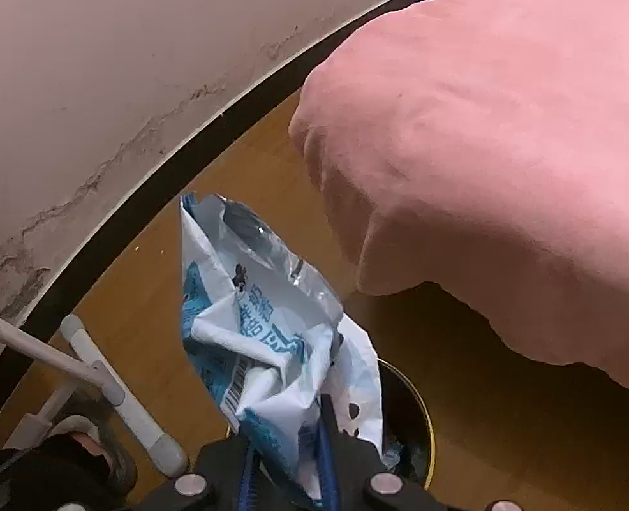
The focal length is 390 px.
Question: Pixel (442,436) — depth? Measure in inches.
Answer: 22.2 in from the camera.

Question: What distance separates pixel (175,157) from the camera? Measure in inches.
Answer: That's 38.4 in.

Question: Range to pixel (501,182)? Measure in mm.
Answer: Depth: 322 mm.

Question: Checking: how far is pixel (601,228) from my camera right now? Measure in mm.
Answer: Roughly 268 mm.

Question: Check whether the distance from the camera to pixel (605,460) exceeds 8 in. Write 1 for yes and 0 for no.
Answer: 1

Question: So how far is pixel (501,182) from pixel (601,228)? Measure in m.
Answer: roughly 0.100 m

